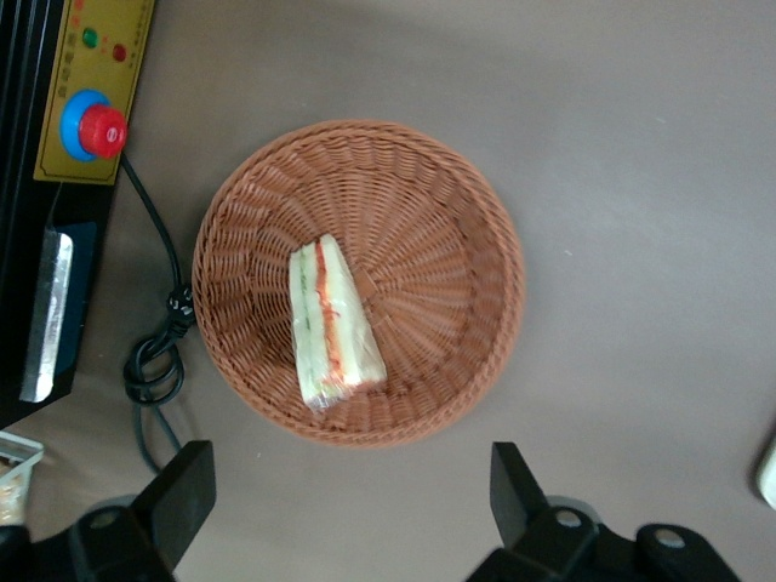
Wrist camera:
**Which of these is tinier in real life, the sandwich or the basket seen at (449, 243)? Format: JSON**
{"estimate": "sandwich"}

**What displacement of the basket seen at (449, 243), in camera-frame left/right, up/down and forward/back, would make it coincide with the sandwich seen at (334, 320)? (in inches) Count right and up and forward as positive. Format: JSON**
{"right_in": -3.9, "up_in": -2.7, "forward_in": -2.3}

